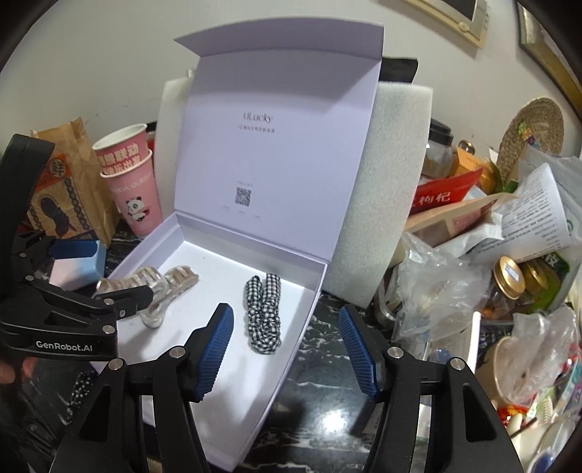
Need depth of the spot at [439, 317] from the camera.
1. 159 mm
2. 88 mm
1

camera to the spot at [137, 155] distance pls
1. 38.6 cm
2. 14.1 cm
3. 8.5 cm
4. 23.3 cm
4

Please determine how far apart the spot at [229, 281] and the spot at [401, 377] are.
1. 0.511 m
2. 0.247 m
2

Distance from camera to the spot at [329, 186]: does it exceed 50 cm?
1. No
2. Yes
1

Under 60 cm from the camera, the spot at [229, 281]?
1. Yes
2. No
1

